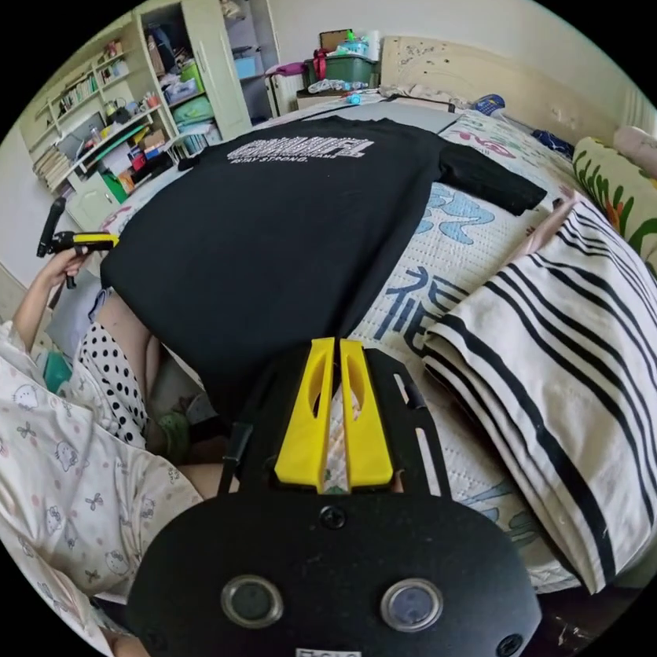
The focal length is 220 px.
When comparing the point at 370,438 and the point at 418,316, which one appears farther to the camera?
the point at 418,316

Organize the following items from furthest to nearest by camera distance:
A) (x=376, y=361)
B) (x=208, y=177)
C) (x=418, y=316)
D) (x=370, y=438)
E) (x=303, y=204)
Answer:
(x=208, y=177)
(x=303, y=204)
(x=418, y=316)
(x=376, y=361)
(x=370, y=438)

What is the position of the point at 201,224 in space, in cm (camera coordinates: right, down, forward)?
(-16.5, -13.9, 24.7)

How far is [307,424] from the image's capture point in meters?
0.071

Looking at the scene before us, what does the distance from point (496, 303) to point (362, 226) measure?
0.138 metres

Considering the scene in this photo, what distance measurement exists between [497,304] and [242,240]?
23.8 centimetres

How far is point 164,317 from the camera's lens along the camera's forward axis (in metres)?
0.185

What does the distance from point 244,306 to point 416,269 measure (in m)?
0.152

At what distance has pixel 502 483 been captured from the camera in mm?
98

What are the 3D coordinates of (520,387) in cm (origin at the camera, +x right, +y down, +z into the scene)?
(11.7, 3.3, 10.0)

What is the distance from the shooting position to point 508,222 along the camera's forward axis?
0.208 metres

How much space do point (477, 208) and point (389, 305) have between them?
0.200m

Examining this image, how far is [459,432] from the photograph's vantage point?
11.8 centimetres

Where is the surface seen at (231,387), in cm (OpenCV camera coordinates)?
(-7.3, 4.3, 15.2)

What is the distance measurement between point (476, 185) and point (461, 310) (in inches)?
9.52

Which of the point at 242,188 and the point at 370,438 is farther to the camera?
the point at 242,188

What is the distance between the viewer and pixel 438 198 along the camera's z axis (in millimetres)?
233

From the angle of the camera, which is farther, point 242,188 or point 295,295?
point 242,188

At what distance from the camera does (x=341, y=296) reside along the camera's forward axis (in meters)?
0.173

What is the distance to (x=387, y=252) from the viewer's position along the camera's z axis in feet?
0.608

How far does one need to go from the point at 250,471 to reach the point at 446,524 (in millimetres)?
57

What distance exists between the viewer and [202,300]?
186 mm

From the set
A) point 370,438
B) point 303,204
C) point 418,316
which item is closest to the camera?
point 370,438
